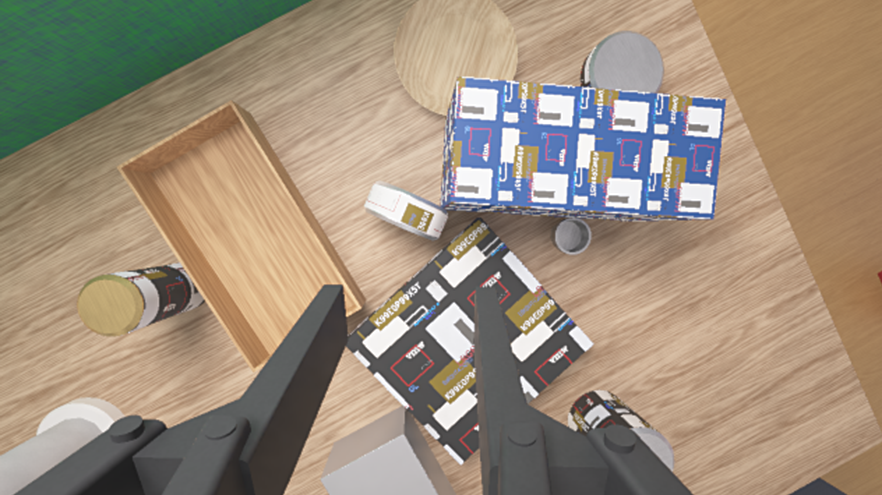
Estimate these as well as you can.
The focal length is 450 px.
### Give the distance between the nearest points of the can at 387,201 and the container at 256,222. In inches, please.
2.2

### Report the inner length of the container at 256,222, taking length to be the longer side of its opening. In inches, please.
9.4

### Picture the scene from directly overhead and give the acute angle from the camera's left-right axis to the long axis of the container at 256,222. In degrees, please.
59

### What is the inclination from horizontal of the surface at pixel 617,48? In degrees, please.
0

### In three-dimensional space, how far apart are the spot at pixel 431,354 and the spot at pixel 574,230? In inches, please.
8.6

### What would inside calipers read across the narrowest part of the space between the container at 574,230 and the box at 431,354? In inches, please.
1.7

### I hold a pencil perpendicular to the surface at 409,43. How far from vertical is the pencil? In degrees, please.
24

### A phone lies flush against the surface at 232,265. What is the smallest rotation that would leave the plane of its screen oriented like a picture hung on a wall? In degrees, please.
90

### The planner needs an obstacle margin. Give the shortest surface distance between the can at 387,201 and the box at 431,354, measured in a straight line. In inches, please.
0.6

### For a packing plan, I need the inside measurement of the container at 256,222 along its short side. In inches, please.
4.9

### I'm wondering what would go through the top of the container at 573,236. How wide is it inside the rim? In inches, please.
1.4

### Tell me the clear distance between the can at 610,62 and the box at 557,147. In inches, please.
0.7

